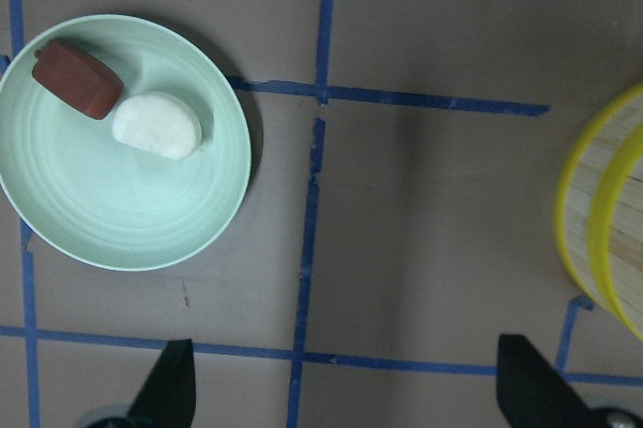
The sideways correction needed to align the end effector with the plate @ (116, 205) is 169 millimeters left.
The approach-axis offset between the TCP and the plate @ (116, 205) is 255 millimeters.
